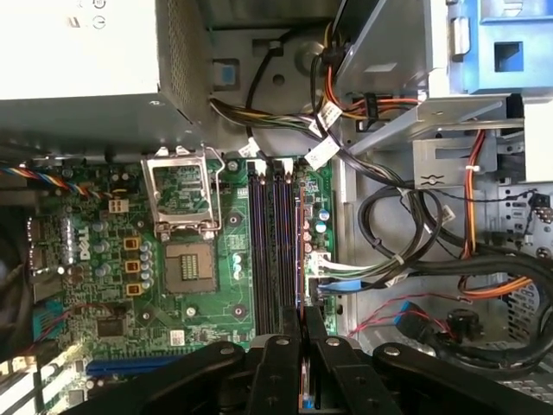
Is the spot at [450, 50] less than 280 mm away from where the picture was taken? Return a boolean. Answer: True
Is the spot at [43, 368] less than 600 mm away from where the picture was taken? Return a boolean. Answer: True
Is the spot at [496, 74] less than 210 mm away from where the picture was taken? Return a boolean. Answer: True
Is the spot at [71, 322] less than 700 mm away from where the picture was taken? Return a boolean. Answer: True
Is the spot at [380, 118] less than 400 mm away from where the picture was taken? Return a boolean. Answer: True
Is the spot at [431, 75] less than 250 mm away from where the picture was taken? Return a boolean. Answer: True
